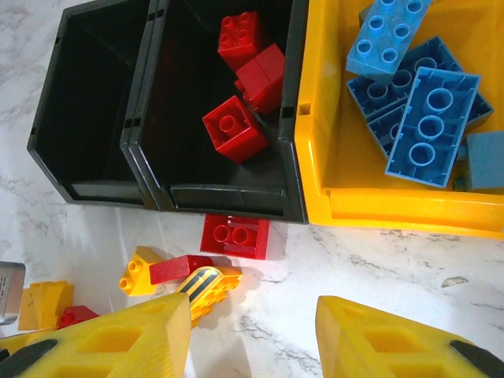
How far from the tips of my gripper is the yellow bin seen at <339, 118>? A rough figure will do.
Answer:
Roughly 17 cm.
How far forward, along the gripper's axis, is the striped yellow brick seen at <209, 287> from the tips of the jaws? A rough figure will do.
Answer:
Roughly 10 cm.
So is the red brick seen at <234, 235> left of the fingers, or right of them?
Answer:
Left.
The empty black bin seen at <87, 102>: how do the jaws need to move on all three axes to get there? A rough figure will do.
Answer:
Left: 17 cm / up: 2 cm / forward: 25 cm.
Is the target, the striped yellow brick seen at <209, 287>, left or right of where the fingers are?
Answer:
Left.
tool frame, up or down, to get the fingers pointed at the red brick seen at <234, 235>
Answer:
Down.
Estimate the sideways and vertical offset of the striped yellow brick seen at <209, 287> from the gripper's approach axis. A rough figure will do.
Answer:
Left: 3 cm / down: 8 cm.
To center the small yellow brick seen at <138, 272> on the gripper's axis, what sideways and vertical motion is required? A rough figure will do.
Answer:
Left: 10 cm / down: 9 cm.
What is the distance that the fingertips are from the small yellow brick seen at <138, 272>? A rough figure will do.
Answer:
Roughly 19 cm.
